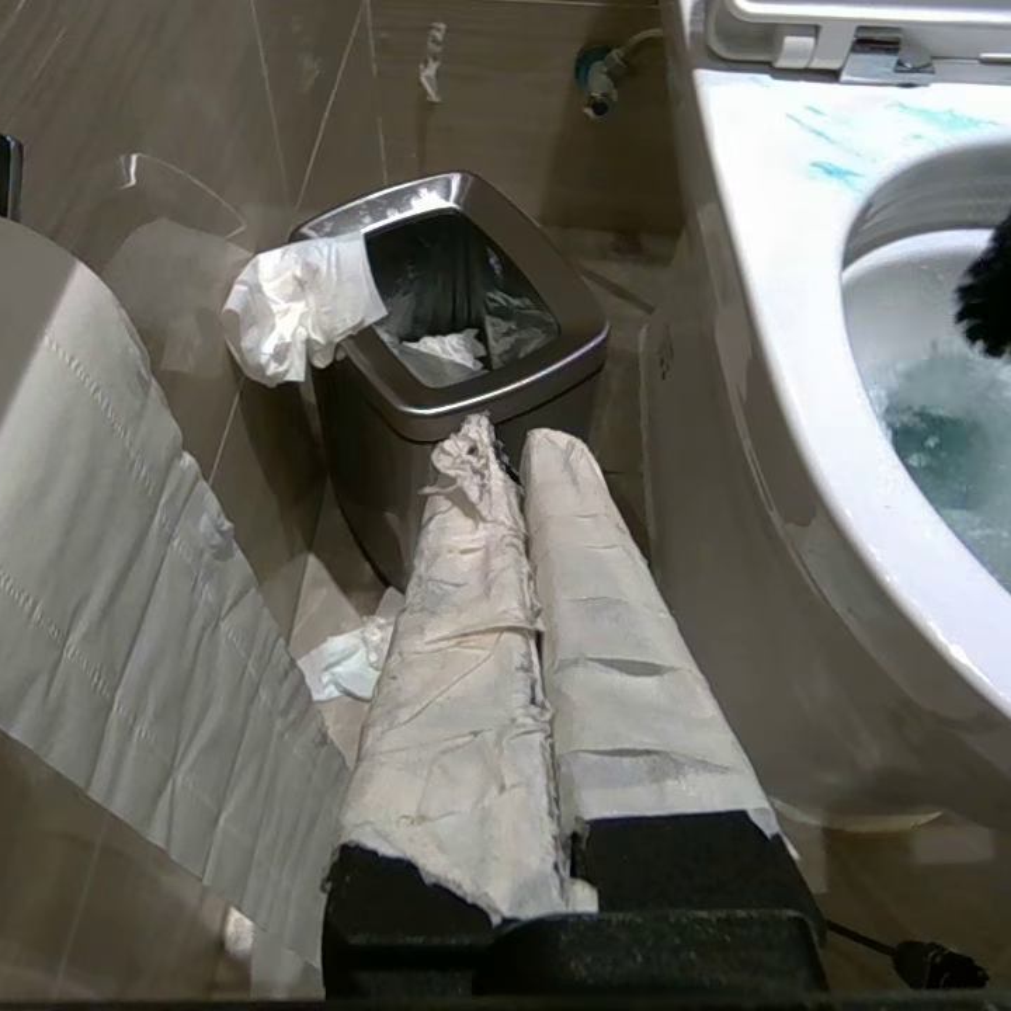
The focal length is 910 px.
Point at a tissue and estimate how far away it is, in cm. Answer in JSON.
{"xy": [305, 299], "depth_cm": 66.4}
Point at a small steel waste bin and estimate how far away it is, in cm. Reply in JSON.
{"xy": [486, 292], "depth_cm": 76.8}
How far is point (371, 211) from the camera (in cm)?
74.3
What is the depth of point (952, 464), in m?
0.674
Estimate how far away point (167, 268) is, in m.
0.526
